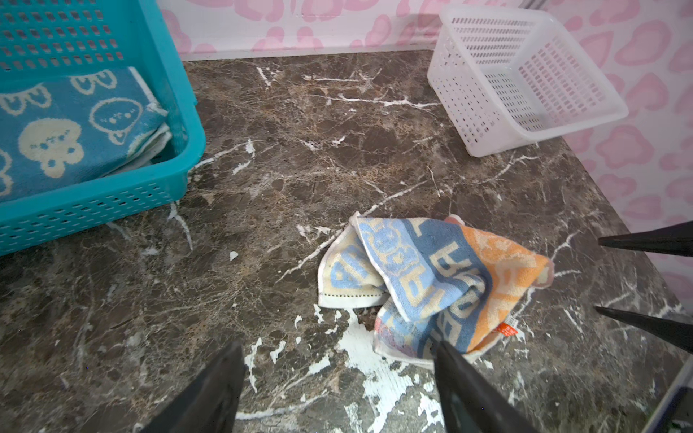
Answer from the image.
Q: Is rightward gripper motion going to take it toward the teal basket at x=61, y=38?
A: No.
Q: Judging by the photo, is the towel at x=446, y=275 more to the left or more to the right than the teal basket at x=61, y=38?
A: right
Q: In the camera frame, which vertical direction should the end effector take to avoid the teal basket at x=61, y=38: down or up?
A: down
